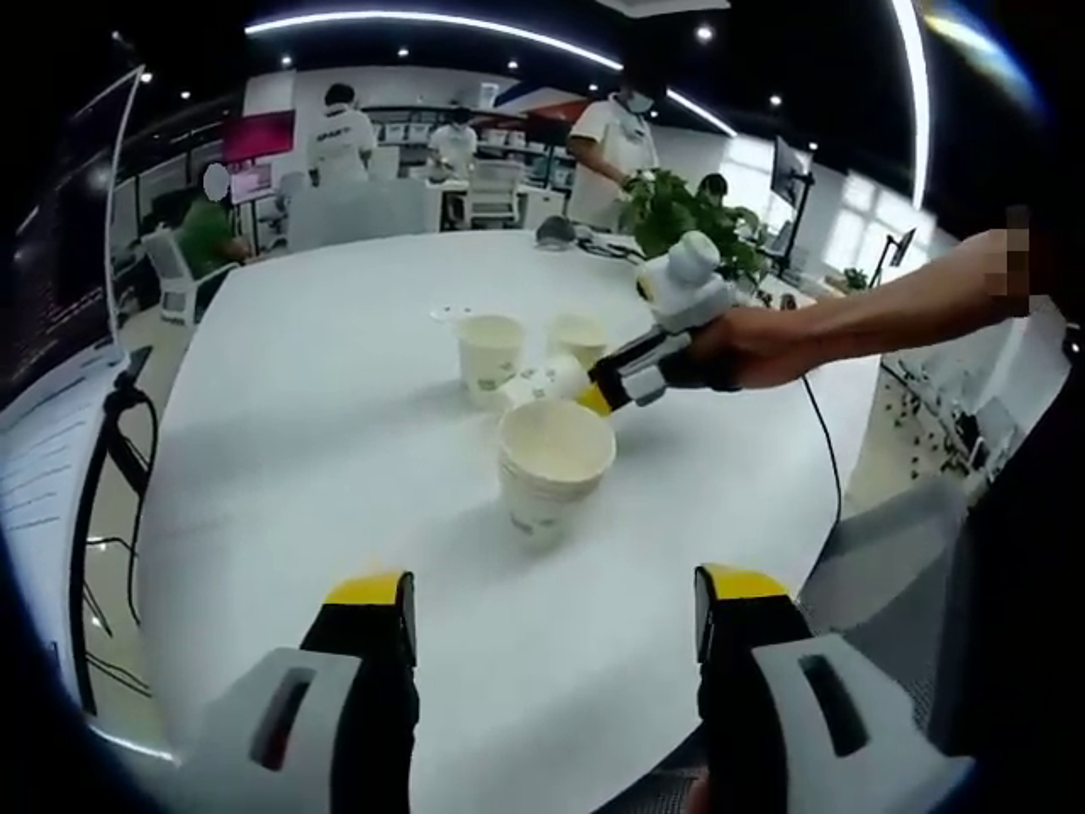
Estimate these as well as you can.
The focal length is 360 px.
> Assuming identical actual sizes, which would cover more pixels: the cup or the green plant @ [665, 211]?
[A] the cup
[B] the green plant
[A] the cup
> Should the photographer's focus distance for the green plant be set nearer or farther compared with that for the cup?
[A] farther
[B] nearer
[A] farther
> If the items were numbered upward starting from the bottom of the picture, which of the cup or the green plant gets the smaller number?
[A] the cup
[B] the green plant
[A] the cup
